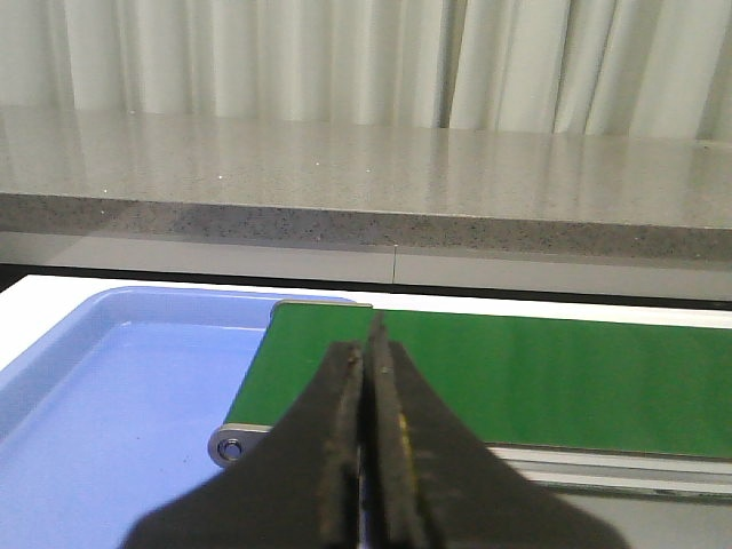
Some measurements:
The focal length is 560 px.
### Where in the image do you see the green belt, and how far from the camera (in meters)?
(549, 379), 0.36 metres

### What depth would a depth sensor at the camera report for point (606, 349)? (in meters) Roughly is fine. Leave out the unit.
0.40

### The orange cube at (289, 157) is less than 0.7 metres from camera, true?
No orange cube in this image

